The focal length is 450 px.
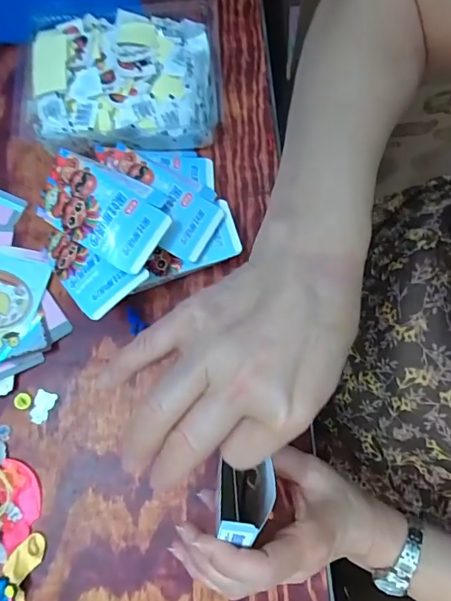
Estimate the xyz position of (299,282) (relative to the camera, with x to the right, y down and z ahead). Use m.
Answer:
(0.034, -0.008, 0.204)

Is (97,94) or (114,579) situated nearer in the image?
(114,579)

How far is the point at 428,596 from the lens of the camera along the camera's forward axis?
30.8 centimetres

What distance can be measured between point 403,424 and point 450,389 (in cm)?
6.3

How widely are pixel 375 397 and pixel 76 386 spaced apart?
0.283 meters

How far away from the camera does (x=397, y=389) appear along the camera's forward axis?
1.222ft

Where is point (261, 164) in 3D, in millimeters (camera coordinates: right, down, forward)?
(40, -150, 488)

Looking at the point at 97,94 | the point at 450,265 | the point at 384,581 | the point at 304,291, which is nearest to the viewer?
the point at 304,291

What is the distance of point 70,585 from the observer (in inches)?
15.48

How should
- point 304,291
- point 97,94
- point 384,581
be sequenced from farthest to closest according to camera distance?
point 97,94 → point 384,581 → point 304,291

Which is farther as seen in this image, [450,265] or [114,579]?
[114,579]

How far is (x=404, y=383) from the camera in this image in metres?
0.364

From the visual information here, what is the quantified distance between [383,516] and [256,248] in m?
0.223

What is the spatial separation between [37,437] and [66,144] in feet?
0.977

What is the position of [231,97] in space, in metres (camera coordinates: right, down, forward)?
(0.007, -0.236, 0.516)

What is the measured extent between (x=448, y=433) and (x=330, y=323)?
208 mm

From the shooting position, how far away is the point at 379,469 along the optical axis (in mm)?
420

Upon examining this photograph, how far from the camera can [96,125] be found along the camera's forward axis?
0.460 m

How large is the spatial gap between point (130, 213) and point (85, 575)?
32.2 centimetres

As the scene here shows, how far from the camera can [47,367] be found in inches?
17.48

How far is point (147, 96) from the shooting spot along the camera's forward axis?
468 mm

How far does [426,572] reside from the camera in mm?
302

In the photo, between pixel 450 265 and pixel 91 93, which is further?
pixel 91 93
